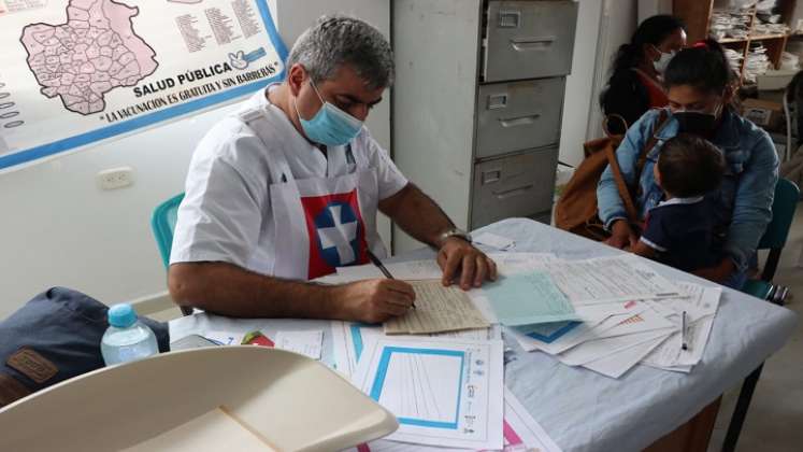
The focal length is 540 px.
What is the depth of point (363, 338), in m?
0.98
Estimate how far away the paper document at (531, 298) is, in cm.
110.0
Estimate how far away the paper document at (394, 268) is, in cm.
125.8
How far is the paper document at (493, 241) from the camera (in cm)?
142.7
